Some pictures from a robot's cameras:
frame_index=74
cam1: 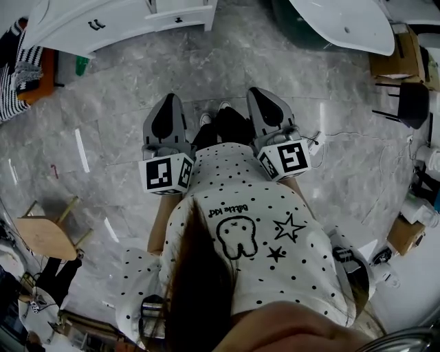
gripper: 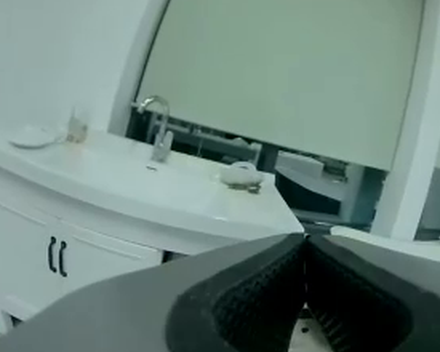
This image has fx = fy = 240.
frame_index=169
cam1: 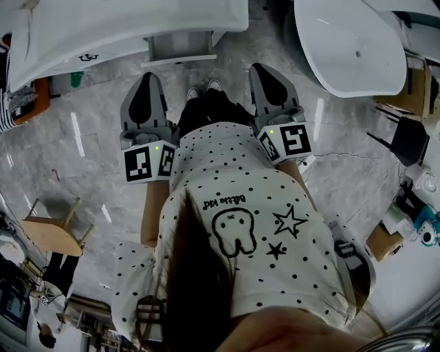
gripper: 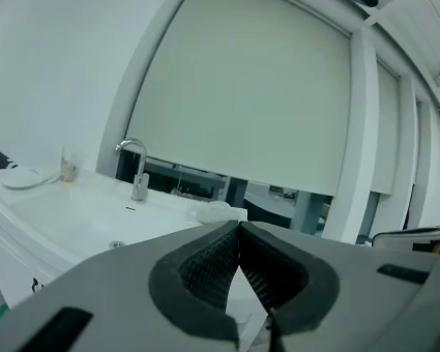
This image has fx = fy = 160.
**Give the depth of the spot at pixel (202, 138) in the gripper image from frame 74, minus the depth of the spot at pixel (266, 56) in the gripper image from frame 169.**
0.974 m

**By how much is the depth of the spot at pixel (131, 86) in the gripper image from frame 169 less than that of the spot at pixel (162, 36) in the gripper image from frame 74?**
0.406 m

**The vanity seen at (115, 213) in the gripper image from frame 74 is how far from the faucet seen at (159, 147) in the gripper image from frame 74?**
0.391 m

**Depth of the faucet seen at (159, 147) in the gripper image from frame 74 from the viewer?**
0.990 m

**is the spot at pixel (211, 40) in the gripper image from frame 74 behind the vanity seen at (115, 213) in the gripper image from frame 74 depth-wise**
yes

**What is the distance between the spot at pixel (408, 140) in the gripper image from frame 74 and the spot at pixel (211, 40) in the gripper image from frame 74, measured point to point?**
1.280 m

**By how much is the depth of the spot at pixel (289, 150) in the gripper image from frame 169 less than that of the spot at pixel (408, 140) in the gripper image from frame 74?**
0.192 m

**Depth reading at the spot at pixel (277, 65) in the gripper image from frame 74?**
1.133 m

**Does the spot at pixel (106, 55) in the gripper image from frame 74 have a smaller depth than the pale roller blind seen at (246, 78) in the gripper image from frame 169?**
no

